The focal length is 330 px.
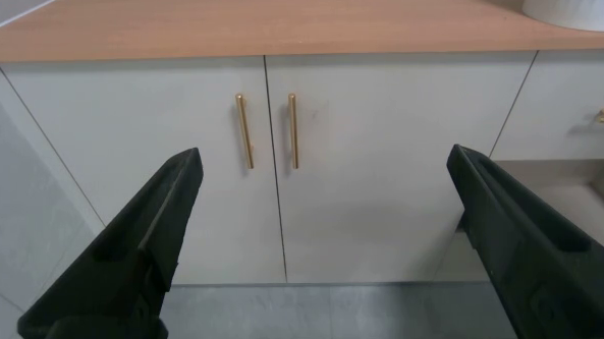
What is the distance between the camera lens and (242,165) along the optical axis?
52.1cm

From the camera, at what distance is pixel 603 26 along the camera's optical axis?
410 millimetres

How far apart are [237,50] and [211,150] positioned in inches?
6.57

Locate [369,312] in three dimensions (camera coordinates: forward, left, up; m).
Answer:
(0.859, -0.176, -0.374)

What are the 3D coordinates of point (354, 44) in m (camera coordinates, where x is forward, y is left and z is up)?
(0.381, -0.061, 0.144)

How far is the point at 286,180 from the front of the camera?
53.9 cm

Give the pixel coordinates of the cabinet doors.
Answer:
[273,150]

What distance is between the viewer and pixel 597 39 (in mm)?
383

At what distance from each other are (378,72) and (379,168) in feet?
0.534

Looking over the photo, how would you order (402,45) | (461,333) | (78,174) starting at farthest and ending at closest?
(461,333) > (78,174) > (402,45)

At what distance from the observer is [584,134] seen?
1.593ft

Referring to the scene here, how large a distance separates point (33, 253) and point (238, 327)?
51.5 centimetres

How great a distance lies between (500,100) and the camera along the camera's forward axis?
1.458 feet

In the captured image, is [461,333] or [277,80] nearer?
[277,80]

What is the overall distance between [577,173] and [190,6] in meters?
0.868

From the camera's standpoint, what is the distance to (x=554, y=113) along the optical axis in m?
0.459

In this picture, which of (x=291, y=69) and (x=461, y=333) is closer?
(x=291, y=69)

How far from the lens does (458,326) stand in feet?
2.735
